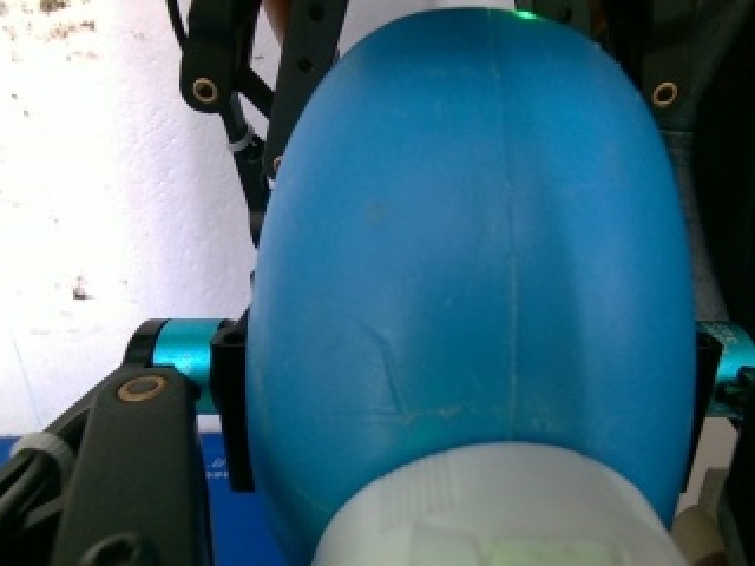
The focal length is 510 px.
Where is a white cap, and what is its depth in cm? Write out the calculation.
Pixel: (501, 503)
Edge pixels: (345, 504), (647, 504)
Span in pixels = 647 − 345 = 302 px
Real span ≈ 3.2 cm
Distance = focal length × real span ÷ span in pixels = 510 × 3.2 ÷ 302 = 5.4 cm
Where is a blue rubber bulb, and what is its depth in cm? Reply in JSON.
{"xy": [470, 310], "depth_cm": 6.0}
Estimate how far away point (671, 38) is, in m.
0.110
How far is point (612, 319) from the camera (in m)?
0.061
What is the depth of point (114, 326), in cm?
27.1
